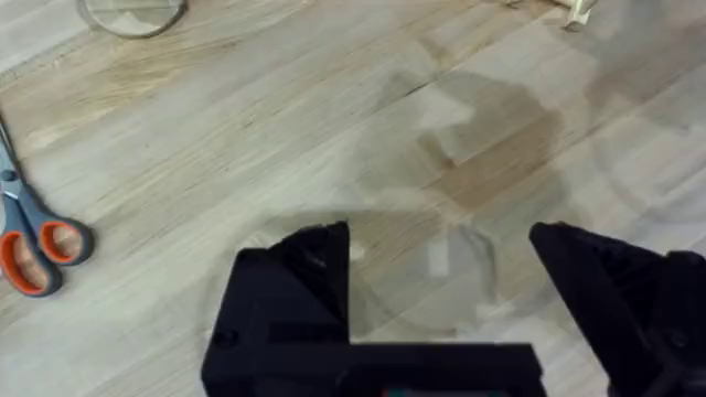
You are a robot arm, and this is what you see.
Where along the depth axis is the spot at 139,186, counting from the camera in cm? -> From the lens, the spot at 139,186 is about 39.3 cm away.
What's the distance from my viewpoint to the spot at 293,105 in cm? -> The spot at 293,105 has a depth from the camera of 41.0 cm.
How far away from the viewer does the spot at 252,42 sit in cm? -> From the lens, the spot at 252,42 is about 41.8 cm away.
Estimate the distance from the camera to the spot at 584,19. [cm] -> Along the camera's viewing axis, the spot at 584,19 is 41.7 cm out.
